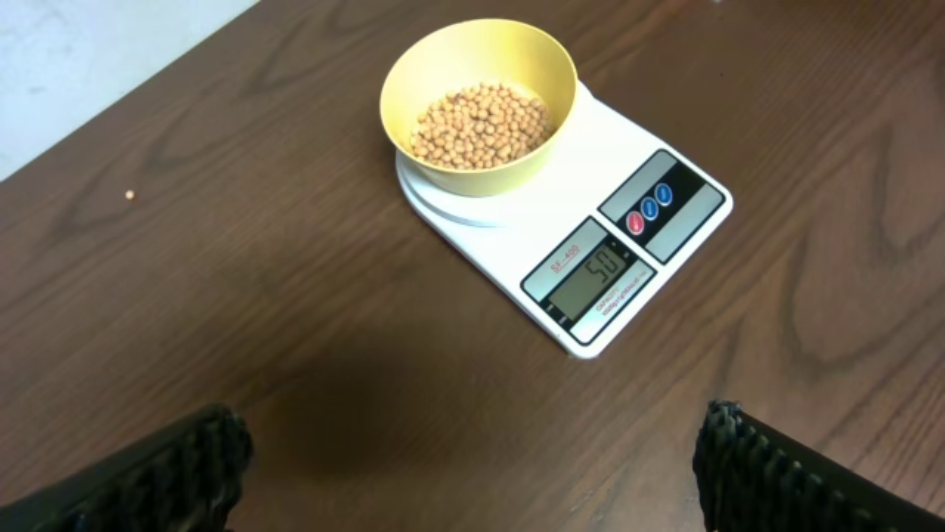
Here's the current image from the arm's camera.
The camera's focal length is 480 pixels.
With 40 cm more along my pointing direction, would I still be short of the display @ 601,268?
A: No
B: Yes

A

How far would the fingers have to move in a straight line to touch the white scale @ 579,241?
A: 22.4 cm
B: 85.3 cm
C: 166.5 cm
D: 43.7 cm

A

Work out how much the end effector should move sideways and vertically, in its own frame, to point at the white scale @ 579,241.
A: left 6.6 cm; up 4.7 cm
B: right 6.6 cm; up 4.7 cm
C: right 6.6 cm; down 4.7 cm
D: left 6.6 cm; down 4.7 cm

C

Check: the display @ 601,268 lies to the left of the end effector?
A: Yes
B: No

B

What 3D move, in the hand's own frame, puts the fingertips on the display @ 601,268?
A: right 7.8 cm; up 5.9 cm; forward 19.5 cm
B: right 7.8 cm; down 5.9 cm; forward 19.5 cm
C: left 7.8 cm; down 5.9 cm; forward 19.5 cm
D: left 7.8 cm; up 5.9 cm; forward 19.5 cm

B

